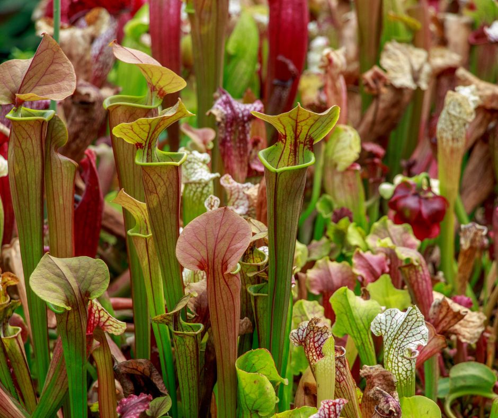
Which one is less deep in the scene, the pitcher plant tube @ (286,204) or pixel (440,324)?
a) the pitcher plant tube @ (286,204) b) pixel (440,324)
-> a
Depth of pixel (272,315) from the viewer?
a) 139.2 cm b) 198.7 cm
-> a
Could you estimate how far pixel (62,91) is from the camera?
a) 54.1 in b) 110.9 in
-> a
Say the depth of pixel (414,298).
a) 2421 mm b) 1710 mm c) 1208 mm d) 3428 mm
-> b
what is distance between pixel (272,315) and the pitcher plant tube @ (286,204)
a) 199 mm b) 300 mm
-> a
